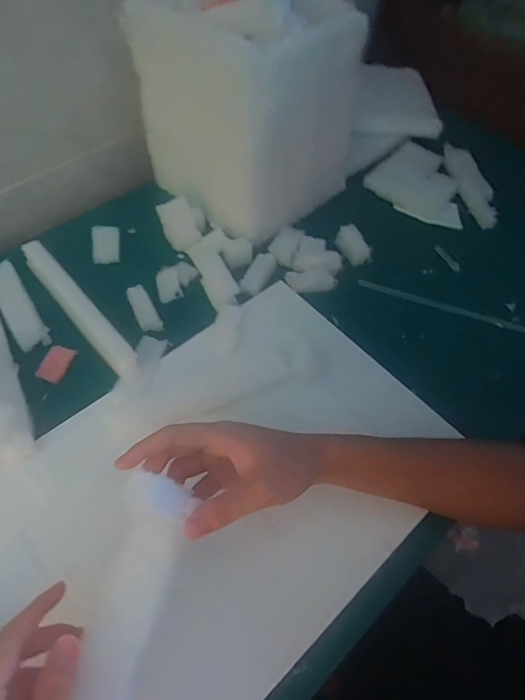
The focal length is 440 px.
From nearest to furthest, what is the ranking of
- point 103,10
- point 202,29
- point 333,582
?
point 333,582
point 202,29
point 103,10

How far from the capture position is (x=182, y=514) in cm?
30.8

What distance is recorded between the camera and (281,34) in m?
0.429

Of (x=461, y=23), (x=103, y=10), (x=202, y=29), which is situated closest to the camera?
(x=202, y=29)

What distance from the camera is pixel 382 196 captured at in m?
0.653

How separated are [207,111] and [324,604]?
0.525 metres

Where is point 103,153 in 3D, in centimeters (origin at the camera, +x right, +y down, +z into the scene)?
(-22.4, -27.6, 61.3)

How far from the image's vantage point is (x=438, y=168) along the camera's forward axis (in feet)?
2.243

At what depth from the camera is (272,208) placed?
0.565 meters

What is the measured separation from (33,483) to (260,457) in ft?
0.750

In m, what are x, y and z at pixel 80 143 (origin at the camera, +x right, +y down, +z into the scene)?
(-0.249, -0.283, 0.598)

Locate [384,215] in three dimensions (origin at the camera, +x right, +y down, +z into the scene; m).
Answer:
(0.181, -0.199, 0.645)

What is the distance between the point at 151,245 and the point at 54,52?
24.3 cm

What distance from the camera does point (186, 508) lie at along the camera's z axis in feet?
1.013

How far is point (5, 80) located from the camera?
519 millimetres

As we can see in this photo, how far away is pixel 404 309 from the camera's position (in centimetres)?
56.0

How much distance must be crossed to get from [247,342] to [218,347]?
3.3cm

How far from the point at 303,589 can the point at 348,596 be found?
4.0 cm

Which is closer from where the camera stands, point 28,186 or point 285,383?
point 285,383

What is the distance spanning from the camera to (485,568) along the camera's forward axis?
39.18 inches

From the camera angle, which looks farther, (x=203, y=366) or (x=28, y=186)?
(x=28, y=186)

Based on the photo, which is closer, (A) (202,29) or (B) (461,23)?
(A) (202,29)

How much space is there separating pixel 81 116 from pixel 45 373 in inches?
13.74
